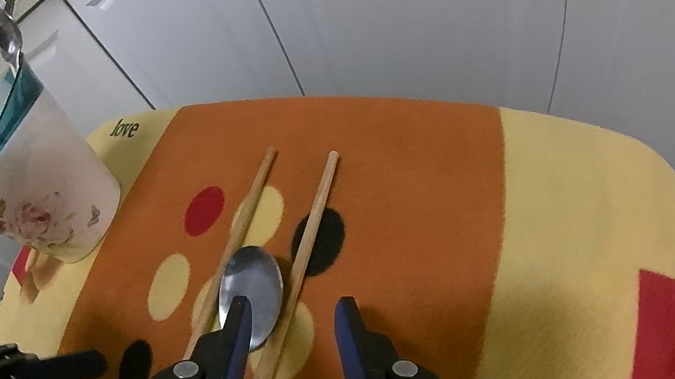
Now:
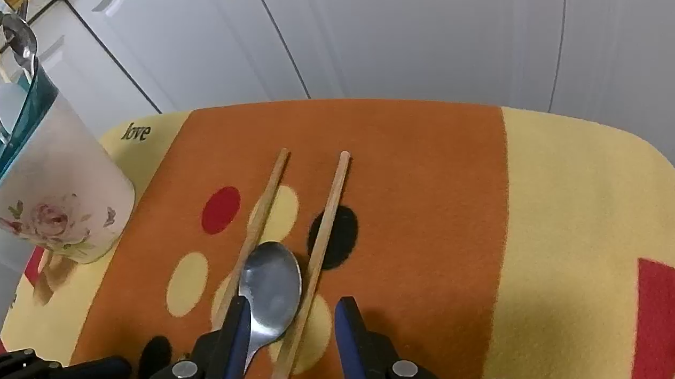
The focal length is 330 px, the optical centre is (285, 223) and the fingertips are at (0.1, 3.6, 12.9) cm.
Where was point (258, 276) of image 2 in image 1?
[239, 282]
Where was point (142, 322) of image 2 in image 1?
[123, 324]
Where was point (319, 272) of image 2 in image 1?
[303, 278]
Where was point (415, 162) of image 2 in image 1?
[407, 163]
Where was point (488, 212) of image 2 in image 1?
[483, 217]
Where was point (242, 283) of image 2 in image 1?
[222, 288]
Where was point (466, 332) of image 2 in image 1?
[459, 339]
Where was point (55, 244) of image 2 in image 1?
[39, 244]
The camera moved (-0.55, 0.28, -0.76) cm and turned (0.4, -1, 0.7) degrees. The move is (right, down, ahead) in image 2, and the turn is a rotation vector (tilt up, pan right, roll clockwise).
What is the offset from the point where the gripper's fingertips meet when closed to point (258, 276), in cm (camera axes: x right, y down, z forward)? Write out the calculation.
In image 1: (239, 282)
Lens distortion: too large to triangulate
Depth by eye ≈ 16.5 cm
Right of the camera = (x - centre x) · depth / focal length = (258 - 285) · 16.5 / 330 = -1.4 cm
Down from the camera = (y - centre y) · depth / focal length = (276 - 223) · 16.5 / 330 = 2.6 cm
From the fingertips = (right, down, depth) - fingertips = (-1.4, 2.6, 16.5) - (0.1, 3.6, 12.9) = (-1.5, -1.0, 3.6) cm
Would the fingertips close on that exact spot? no
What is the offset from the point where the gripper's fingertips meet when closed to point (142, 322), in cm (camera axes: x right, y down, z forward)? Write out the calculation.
In image 1: (123, 324)
Lens distortion: too large to triangulate
Depth by eye ≈ 19.3 cm
Right of the camera ≈ -9.3 cm
Down from the camera ≈ 6.4 cm
From the fingertips = (right, down, depth) - fingertips = (-9.3, 6.4, 19.3) - (0.1, 3.6, 12.9) = (-9.4, 2.8, 6.4) cm
Would the fingertips close on that exact spot? no
